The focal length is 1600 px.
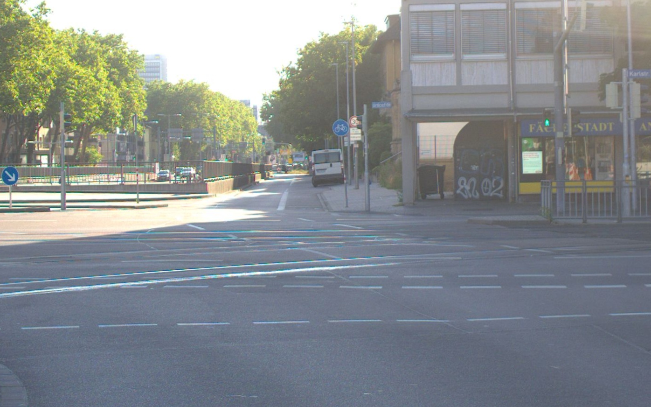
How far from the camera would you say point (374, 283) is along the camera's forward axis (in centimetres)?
1952

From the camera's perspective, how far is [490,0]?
54810 mm

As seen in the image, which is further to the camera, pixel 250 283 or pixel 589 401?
pixel 250 283

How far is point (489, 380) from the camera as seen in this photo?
36.4 ft

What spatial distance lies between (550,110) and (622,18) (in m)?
3.88

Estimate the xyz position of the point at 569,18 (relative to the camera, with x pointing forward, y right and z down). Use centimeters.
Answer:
(4988, 762, -573)

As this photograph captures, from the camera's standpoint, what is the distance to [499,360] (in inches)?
486

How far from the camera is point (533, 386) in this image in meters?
10.9

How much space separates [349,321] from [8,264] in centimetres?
970

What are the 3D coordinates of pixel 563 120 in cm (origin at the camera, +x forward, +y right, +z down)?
(5000, 742, -257)

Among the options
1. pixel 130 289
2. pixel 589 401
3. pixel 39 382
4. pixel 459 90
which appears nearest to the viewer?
pixel 589 401

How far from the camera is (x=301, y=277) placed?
20.3 meters

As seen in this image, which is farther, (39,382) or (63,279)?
(63,279)

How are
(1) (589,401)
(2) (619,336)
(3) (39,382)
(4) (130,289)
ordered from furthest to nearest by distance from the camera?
(4) (130,289), (2) (619,336), (3) (39,382), (1) (589,401)

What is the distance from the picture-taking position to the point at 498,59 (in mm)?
54838

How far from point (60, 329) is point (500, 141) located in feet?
147

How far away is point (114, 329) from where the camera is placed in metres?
14.4

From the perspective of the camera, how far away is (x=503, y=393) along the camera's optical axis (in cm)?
1046

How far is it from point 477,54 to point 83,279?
118 ft

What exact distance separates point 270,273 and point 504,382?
10.4 metres

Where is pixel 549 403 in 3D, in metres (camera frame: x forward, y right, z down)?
(10.18, 1.42, 1.26)

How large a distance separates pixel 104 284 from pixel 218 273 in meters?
2.18
